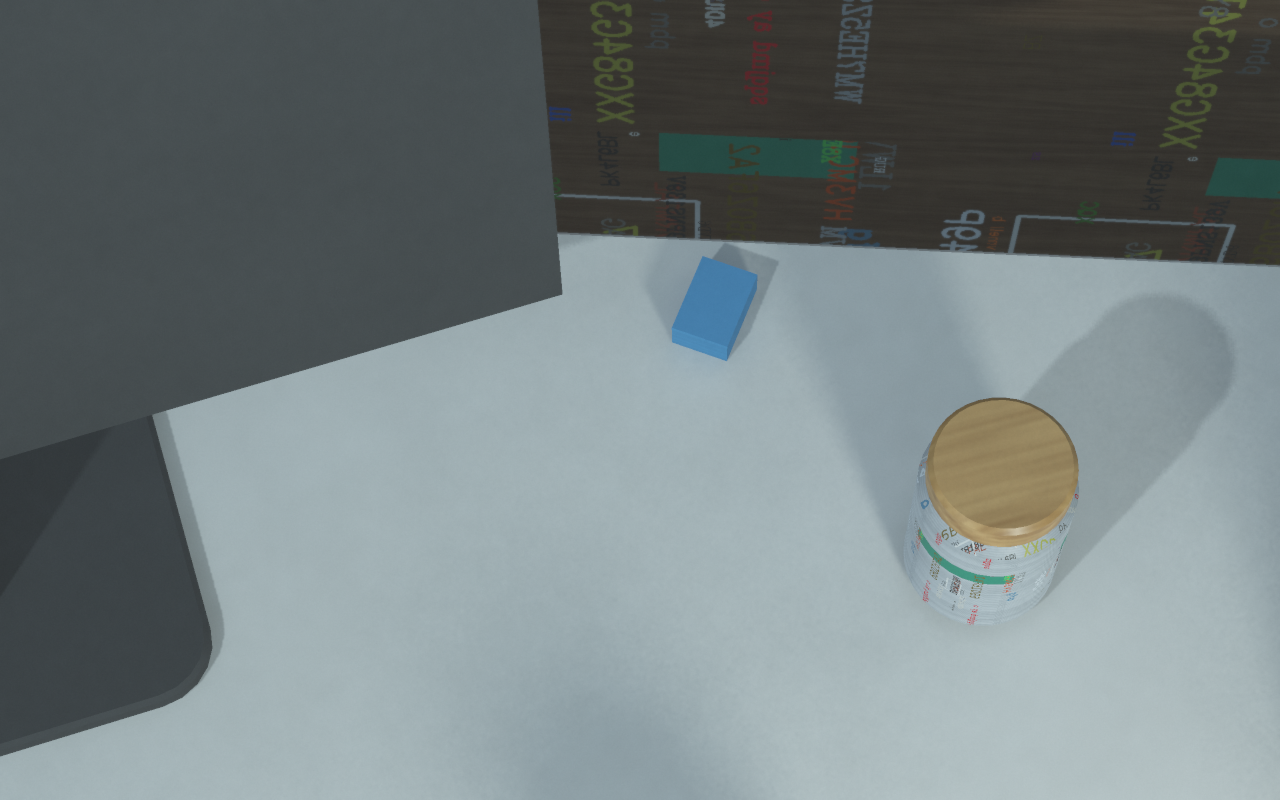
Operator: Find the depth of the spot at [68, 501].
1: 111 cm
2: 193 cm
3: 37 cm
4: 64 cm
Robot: 1
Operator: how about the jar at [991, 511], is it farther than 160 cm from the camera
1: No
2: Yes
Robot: 1
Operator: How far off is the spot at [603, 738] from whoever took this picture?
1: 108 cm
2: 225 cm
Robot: 1
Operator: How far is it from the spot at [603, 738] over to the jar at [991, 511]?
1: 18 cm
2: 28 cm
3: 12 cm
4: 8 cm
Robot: 1
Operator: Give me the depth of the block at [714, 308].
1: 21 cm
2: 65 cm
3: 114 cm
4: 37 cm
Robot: 3
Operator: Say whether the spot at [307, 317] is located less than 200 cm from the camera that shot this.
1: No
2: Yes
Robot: 2
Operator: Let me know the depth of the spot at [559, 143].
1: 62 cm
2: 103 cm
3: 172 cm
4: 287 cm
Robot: 3
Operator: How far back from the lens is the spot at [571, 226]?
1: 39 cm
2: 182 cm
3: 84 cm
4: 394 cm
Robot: 2
